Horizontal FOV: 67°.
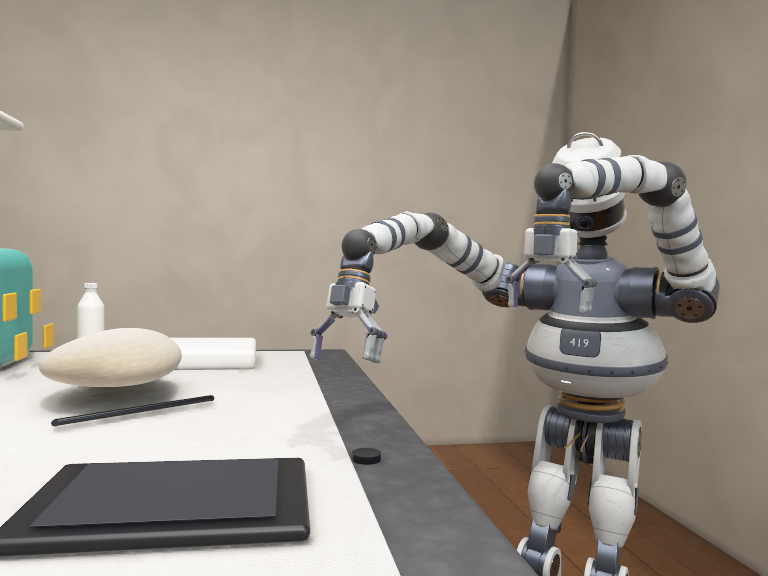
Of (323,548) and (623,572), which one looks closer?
(323,548)

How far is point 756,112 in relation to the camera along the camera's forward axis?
7.297ft

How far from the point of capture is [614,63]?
3135 mm

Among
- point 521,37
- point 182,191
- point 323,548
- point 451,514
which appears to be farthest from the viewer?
point 521,37

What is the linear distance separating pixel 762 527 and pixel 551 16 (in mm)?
2925

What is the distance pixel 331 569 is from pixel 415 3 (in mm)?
3316

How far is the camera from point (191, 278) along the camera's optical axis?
3220mm

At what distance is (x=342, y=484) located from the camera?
3.440 ft

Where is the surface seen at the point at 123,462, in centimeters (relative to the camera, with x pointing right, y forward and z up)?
(-47.2, 105.7, -31.6)

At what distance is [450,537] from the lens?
0.882 meters

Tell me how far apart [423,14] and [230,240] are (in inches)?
67.72

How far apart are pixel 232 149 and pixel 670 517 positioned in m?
2.854

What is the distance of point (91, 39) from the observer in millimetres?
3048

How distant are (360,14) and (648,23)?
5.005 feet

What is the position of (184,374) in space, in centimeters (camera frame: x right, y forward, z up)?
(-66.3, 194.1, -28.8)

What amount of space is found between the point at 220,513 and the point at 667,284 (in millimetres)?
1044

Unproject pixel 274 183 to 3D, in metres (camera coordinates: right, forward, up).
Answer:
(-0.615, 3.281, 0.587)

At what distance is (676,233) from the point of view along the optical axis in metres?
1.178

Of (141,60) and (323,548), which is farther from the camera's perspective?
(141,60)

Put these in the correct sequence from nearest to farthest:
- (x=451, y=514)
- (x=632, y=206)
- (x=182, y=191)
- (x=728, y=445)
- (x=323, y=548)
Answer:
(x=323, y=548), (x=451, y=514), (x=728, y=445), (x=632, y=206), (x=182, y=191)

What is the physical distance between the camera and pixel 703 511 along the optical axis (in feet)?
8.047

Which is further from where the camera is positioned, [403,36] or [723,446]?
[403,36]

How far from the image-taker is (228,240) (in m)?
3.248
